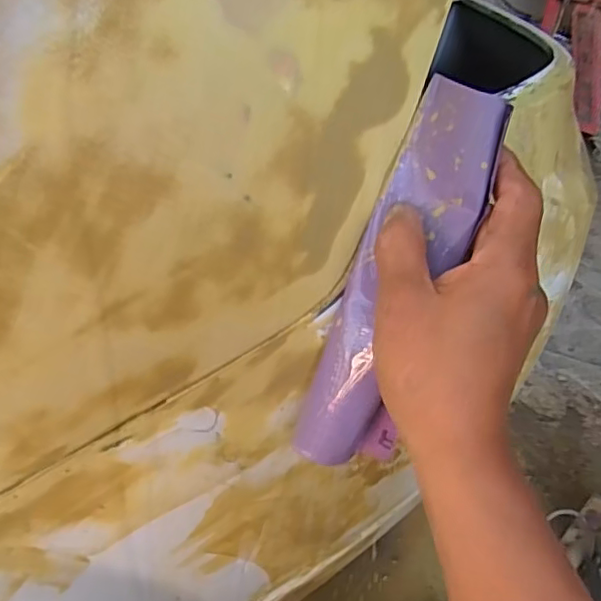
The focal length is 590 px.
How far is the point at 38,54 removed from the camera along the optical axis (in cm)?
22.3

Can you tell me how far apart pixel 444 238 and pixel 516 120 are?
116 mm

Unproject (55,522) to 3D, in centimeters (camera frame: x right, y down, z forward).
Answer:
(-13.8, 12.6, 33.6)

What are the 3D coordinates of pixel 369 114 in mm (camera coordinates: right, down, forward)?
(35, -93, 307)

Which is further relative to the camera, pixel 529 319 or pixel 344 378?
pixel 344 378

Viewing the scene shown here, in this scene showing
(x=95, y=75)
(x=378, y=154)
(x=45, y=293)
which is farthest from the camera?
(x=378, y=154)

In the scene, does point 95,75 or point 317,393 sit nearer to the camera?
point 95,75

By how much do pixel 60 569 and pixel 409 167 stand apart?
312 millimetres

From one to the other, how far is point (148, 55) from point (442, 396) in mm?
188

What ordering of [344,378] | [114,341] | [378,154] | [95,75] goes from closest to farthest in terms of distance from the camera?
[95,75], [114,341], [378,154], [344,378]

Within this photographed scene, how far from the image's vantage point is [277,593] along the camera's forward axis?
540 mm

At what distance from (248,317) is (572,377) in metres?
1.33

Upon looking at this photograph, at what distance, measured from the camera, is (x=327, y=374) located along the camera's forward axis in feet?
1.20

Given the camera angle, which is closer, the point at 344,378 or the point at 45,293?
the point at 45,293

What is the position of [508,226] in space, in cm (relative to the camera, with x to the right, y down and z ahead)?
(10.0, -3.5, 28.3)

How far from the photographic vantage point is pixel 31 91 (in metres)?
0.23

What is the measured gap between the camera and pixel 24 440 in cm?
29.4

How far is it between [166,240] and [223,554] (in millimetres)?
273

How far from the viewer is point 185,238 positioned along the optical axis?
281 millimetres

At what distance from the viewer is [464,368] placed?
269mm

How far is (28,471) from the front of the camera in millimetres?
306

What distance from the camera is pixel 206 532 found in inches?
16.27

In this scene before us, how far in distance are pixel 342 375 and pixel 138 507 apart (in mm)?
150
